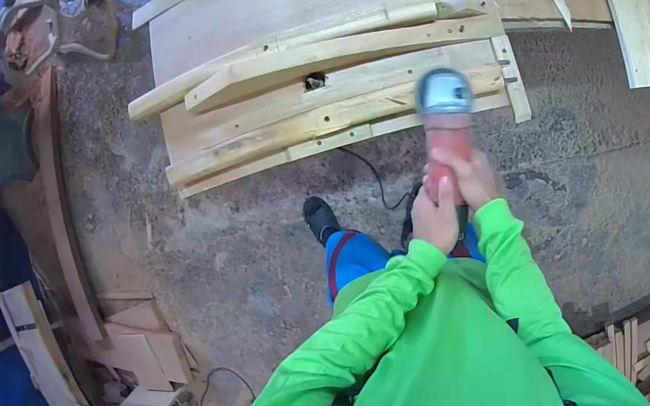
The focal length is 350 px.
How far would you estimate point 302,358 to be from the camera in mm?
408

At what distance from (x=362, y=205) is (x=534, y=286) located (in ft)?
3.453

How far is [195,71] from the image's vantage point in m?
0.621

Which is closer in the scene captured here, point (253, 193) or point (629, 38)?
point (629, 38)

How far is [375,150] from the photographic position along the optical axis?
1394 mm

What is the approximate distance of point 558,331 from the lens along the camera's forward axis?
0.348m

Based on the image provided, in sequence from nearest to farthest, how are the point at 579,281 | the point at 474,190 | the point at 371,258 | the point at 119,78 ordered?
1. the point at 474,190
2. the point at 371,258
3. the point at 579,281
4. the point at 119,78

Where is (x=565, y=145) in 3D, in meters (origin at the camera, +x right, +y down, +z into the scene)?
(0.958, -0.244, 1.163)

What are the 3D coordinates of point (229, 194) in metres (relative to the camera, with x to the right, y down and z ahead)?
(-0.444, -0.038, 1.577)

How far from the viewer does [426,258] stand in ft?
1.525

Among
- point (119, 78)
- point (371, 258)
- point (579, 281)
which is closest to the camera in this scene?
point (371, 258)

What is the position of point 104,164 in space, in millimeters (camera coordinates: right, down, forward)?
(-1305, -222, 1737)

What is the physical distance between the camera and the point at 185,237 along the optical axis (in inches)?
65.14

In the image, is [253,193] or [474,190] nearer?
[474,190]

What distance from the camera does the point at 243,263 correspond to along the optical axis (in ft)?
5.172

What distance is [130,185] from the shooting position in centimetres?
169.5

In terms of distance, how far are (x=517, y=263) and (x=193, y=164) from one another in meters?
0.589

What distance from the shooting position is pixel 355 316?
0.431 metres

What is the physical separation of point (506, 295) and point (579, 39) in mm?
1325

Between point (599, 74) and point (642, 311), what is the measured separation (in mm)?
1149

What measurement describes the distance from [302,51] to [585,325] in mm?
1748

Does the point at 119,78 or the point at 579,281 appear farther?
the point at 119,78

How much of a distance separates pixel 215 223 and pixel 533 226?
1.409m
